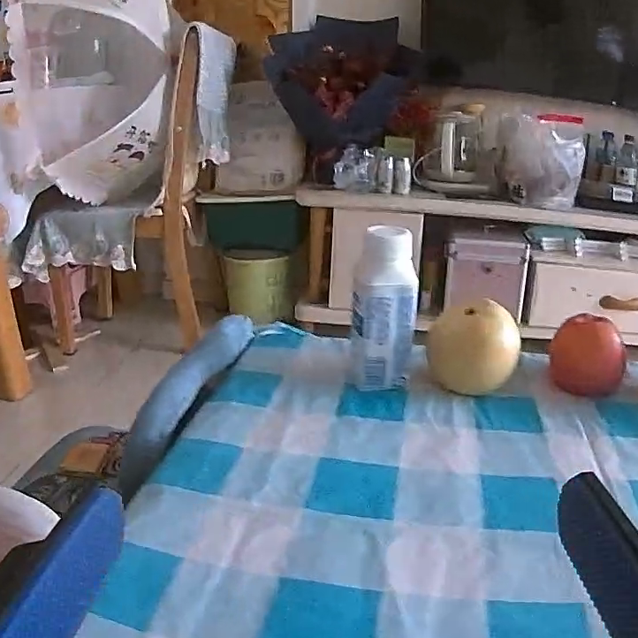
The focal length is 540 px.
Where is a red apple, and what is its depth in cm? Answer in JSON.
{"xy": [588, 356], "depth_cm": 43.6}
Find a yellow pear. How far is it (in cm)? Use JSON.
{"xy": [474, 347], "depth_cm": 43.3}
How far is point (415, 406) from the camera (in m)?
0.441
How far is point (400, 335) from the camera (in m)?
0.445
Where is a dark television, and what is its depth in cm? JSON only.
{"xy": [596, 3], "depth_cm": 130.8}
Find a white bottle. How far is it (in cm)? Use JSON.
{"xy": [384, 312], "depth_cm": 43.4}
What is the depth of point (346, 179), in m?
1.380
